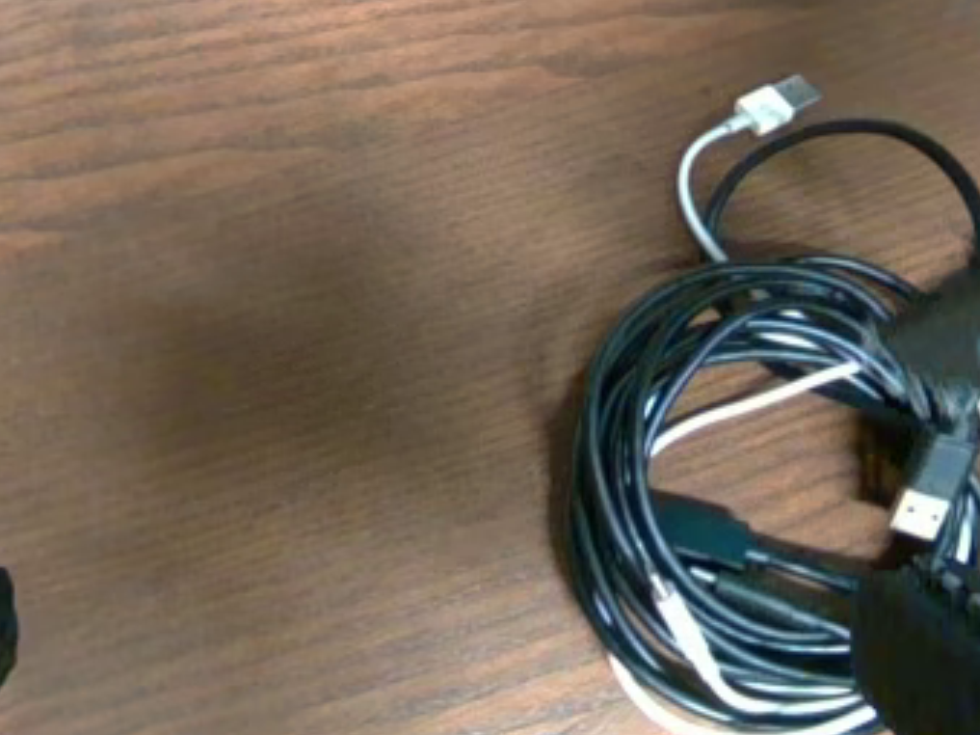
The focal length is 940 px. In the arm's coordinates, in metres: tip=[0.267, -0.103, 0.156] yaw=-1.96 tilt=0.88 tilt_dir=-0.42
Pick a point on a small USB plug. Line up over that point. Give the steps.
Small USB plug: pixel (943, 455)
Where the gripper would land: (408, 670)
Gap right in the picture ≈ 0.143 m
Gap up in the picture ≈ 0.054 m
Picture right, in the arm's axes = (cos(yaw), sin(yaw)) = (cos(-1.96), sin(-1.96)) = (-0.379, -0.925)
Picture up, in the arm's axes = (-sin(yaw), cos(yaw)) = (0.925, -0.379)
Move = gap right × picture right + gap up × picture up = 0.143 × (-0.379, -0.925) + 0.054 × (0.925, -0.379) = (-0.004, -0.153) m
New position = tip + move = (0.267, -0.103) + (-0.004, -0.153) = (0.263, -0.256) m
Distance to move = √((-0.004)² + (-0.153)²) = 0.153 m
Lined up already (within 0.02 m)? 0.153 ≥ 0.02, so no
